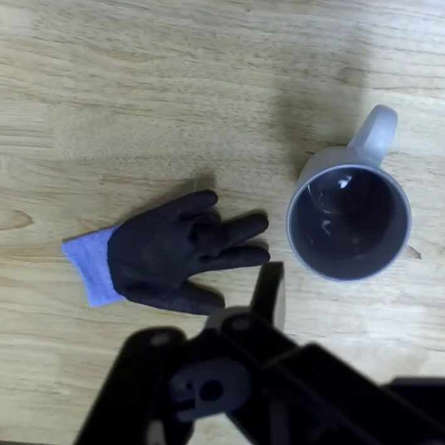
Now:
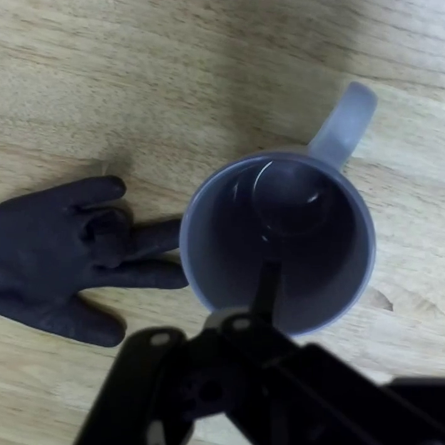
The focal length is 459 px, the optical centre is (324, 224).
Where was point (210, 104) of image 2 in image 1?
[267, 126]
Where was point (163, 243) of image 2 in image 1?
[246, 233]
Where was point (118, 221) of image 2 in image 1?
[212, 222]
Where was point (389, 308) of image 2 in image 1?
[418, 257]
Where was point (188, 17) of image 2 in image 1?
[244, 65]
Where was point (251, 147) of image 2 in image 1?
[301, 153]
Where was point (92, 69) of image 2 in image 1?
[178, 113]
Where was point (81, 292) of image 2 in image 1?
[189, 278]
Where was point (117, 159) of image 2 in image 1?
[204, 176]
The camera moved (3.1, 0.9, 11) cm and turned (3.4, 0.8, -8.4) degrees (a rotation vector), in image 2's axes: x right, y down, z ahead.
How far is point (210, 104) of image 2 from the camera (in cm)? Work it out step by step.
Same point in image 1: (267, 126)
Lens distortion: small
With the camera's turn undone = (267, 126) rotated by (-3.4, -0.8, 8.4) degrees = (274, 146)
Shift in x = 274 − 210 = 64 px
Pixels from centre = 274 − 324 = -50 px
Depth = (focal length × move right − pixels from centre × move ahead) ÷ shift = (459 × 3.1 − (-50) × 11) ÷ 64 = (1422.9 − (-550)) ÷ 64 = 1972.9 ÷ 64 = 30.8 cm
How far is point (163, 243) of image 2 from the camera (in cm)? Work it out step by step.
Same point in image 1: (246, 233)
Lens distortion: small
With the camera's turn undone = (246, 233) rotated by (-3.4, -0.8, 8.4) degrees = (237, 248)
Shift in x = 237 − 163 = 74 px
Pixels from centre = 237 − 324 = -87 px
Depth = (focal length × move right − pixels from centre × move ahead) ÷ shift = (459 × 3.1 − (-87) × 11) ÷ 74 = (1422.9 − (-957)) ÷ 74 = 2379.9 ÷ 74 = 32.2 cm
